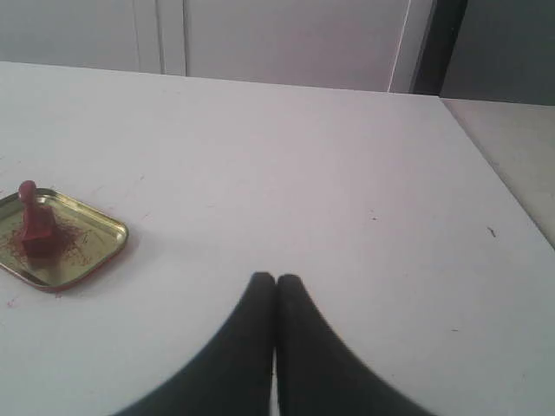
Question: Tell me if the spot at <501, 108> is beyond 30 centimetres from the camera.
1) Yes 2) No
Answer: 1

